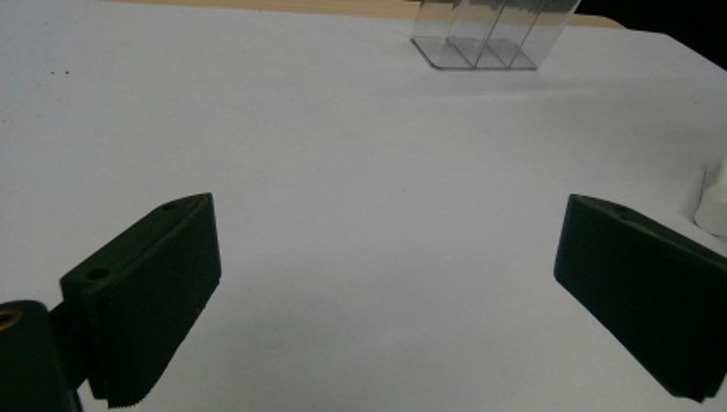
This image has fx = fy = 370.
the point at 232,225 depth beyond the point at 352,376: 1.3 inches
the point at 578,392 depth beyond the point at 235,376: 1.0 inches
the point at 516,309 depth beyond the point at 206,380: 2.0 inches
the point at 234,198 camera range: 7.7 inches
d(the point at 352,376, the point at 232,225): 3.6 inches
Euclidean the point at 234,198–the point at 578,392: 7.5 inches
